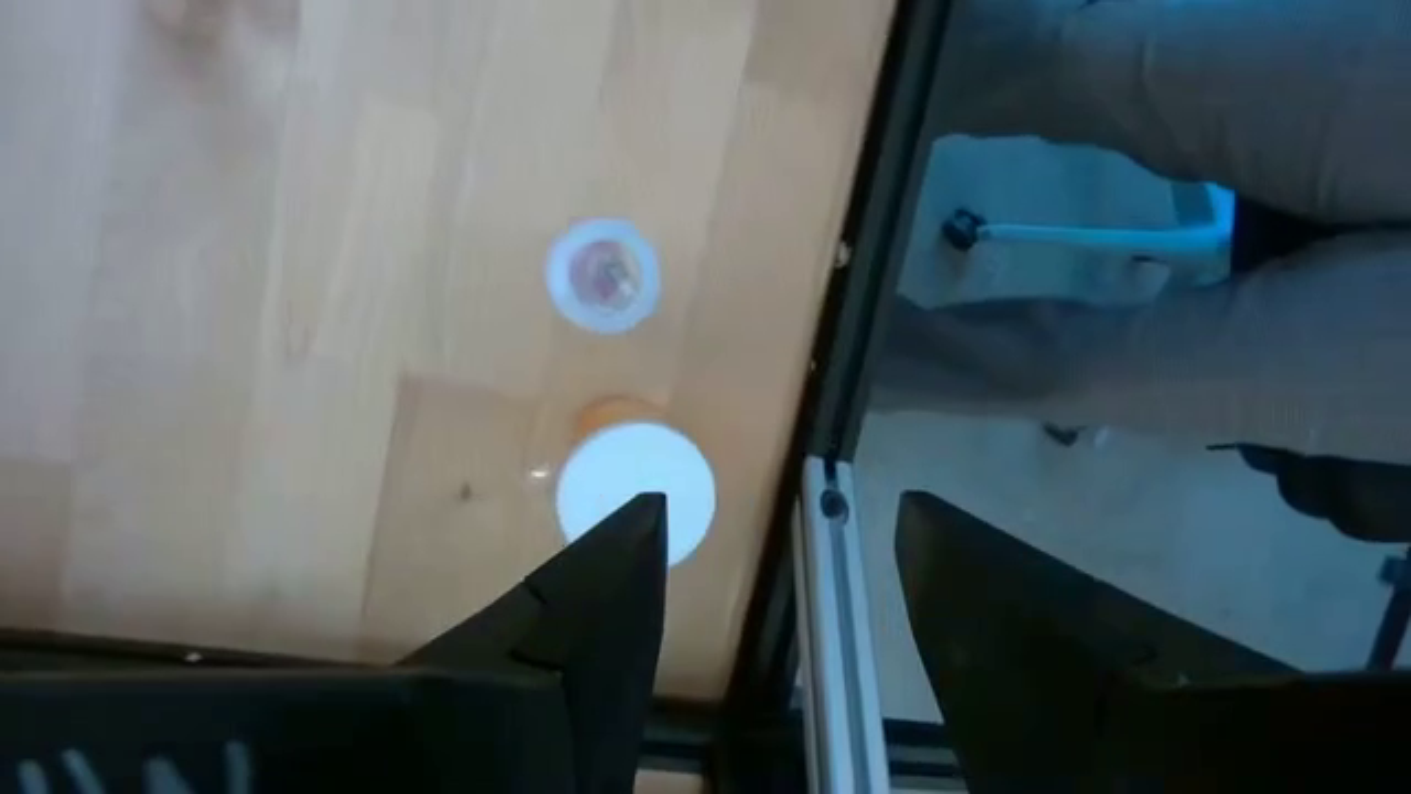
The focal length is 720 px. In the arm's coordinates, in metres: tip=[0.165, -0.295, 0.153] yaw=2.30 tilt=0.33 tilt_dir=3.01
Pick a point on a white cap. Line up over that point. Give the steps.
White cap: at (633, 459)
Going straight down, the gripper lands at: (666, 428)
Error right in the image ≈ -0.009 m
Error up in the image ≈ -0.009 m
Image right, in the arm's axes = (cos(yaw), sin(yaw)) = (cos(2.30), sin(2.30)) = (-0.666, 0.746)
Image up, in the arm's axes = (-sin(yaw), cos(yaw)) = (-0.746, -0.666)
Move = error right × image right + error up × image up = -0.009 × (-0.666, 0.746) + (-0.009) × (-0.746, -0.666) = (0.013, -0.001) m
Goal = tip + move = (0.165, -0.295) + (0.013, -0.001) = (0.178, -0.296) m
Length of the move = √(0.013² + (-0.001)²) = 0.013 m
Lined up already (within 0.02 m)? 0.013 < 0.02, so yes
